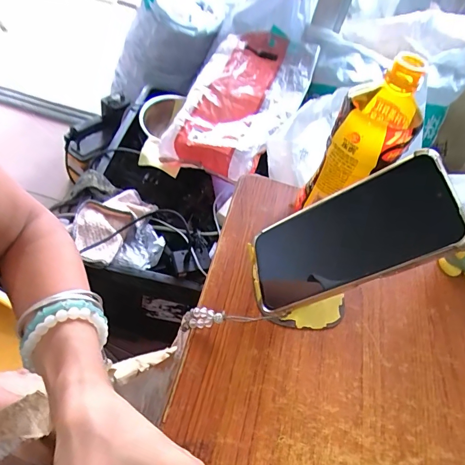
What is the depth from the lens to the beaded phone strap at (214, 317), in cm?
33.5
